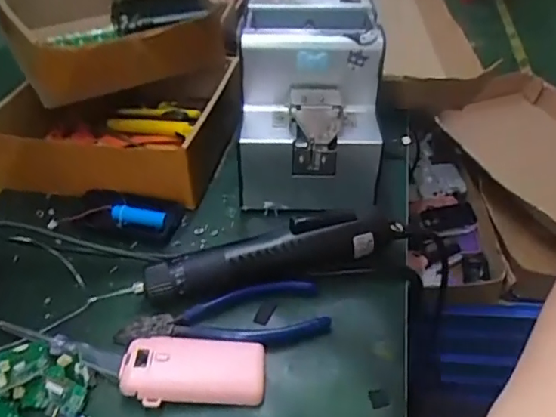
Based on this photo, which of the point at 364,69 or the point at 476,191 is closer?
the point at 364,69

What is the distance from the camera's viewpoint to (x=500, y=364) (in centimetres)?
88.8

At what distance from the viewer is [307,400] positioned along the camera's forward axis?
354mm

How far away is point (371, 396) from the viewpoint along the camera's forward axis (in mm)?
357

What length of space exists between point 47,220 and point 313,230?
0.816 ft

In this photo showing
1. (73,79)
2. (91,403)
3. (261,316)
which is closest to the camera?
(91,403)

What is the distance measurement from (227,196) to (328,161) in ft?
0.368

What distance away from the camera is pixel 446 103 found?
2.084ft

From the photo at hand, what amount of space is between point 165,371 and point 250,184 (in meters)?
0.189

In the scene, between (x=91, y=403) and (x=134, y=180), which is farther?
(x=134, y=180)

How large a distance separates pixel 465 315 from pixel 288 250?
534 millimetres

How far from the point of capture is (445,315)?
0.837m

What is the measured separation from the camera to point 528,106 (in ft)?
3.977

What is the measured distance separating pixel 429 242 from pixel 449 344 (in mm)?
171

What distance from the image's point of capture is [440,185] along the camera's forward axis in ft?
3.354

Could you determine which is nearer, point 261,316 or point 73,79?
point 261,316

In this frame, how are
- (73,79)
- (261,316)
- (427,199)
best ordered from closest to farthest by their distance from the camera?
(261,316), (73,79), (427,199)

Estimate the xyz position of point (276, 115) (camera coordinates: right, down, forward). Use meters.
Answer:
(-0.002, -0.082, 0.478)

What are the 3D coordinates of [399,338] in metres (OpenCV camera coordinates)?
(0.088, 0.095, 0.389)

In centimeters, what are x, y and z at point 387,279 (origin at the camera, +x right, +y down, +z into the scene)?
(9.1, 5.9, 44.2)

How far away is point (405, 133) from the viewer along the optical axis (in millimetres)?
607

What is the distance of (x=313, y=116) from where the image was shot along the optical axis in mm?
455

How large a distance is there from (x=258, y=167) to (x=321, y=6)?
17.1 cm
